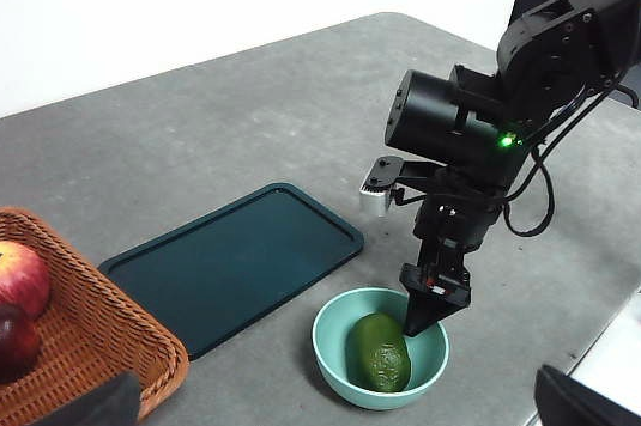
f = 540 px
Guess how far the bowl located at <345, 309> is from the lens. Somewhere near 52.1 cm.
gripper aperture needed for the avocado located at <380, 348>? 4.7 cm wide.
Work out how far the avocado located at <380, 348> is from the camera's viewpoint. 48.7 cm.
